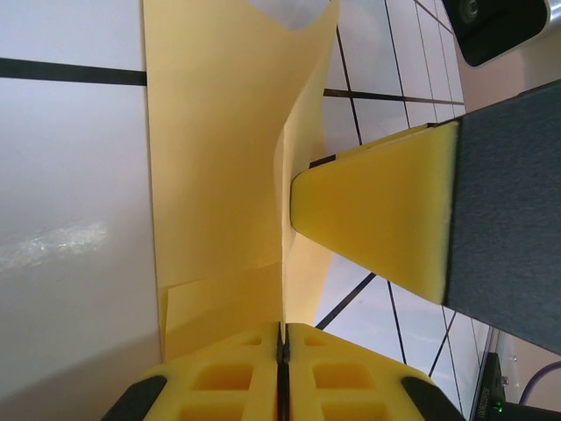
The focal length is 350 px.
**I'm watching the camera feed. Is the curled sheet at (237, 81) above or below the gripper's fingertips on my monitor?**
In the image, the curled sheet at (237, 81) is above the gripper's fingertips.

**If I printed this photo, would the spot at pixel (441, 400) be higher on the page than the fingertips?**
No.

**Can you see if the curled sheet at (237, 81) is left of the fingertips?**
yes

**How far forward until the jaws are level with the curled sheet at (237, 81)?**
Along where the gripper points, the separation between its tips and the curled sheet at (237, 81) is 6.1 centimeters.

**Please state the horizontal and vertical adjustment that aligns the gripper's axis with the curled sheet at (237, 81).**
In the end effector's frame, pointing the fingers straight at the curled sheet at (237, 81) calls for a shift of 1.6 centimeters left and 6.0 centimeters up.

